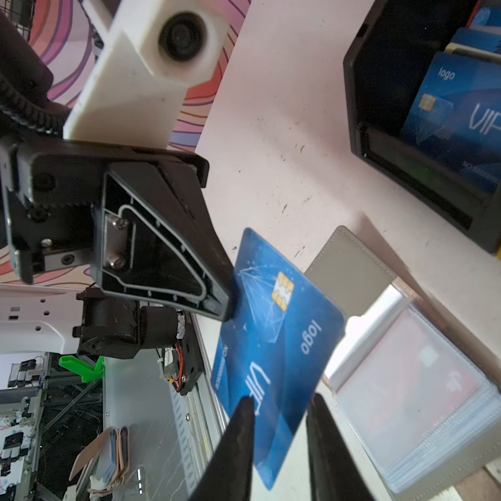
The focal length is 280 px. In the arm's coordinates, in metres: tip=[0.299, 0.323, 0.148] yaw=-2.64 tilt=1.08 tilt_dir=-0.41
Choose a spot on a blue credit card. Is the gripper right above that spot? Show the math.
Blue credit card: at (276, 330)
Going straight down, the gripper lands at: (298, 403)
Gap right in the picture ≈ -0.005 m
Gap up in the picture ≈ 0.024 m
Picture right, in the arm's axes = (cos(yaw), sin(yaw)) = (cos(-2.64), sin(-2.64)) = (-0.877, -0.481)
Picture up, in the arm's axes = (-sin(yaw), cos(yaw)) = (0.481, -0.877)
Move = gap right × picture right + gap up × picture up = -0.005 × (-0.877, -0.481) + 0.024 × (0.481, -0.877) = (0.016, -0.019) m
Goal = tip + move = (0.299, 0.323) + (0.016, -0.019) = (0.315, 0.304) m
Length of the move = √(0.016² + (-0.019)²) = 0.025 m
Lined up (within 0.02 m)? 0.025 ≥ 0.02, so no
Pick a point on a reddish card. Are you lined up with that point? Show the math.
Reddish card: at (415, 377)
Going straight down, the gripper lands at: (298, 403)
Gap right in the picture ≈ -0.011 m (as if seen from straight overhead; perspective puts the point's pixel right of the landing spot)
Gap up in the picture ≈ -0.001 m
Picture right, in the arm's axes = (cos(yaw), sin(yaw)) = (cos(-2.64), sin(-2.64)) = (-0.877, -0.481)
Picture up, in the arm's axes = (-sin(yaw), cos(yaw)) = (0.481, -0.877)
Move = gap right × picture right + gap up × picture up = -0.011 × (-0.877, -0.481) + (-0.001) × (0.481, -0.877) = (0.009, 0.006) m
Goal = tip + move = (0.299, 0.323) + (0.009, 0.006) = (0.308, 0.329) m
Length of the move = √(0.009² + 0.006²) = 0.011 m
Lined up (within 0.02 m)? 0.011 < 0.02, so yes
